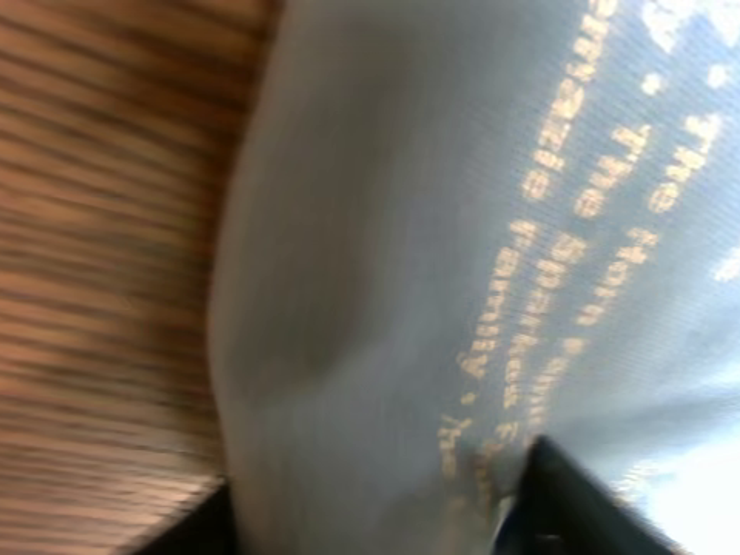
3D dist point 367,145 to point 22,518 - 91 millimetres
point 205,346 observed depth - 89 millimetres
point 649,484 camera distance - 105 millimetres
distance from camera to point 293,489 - 85 millimetres
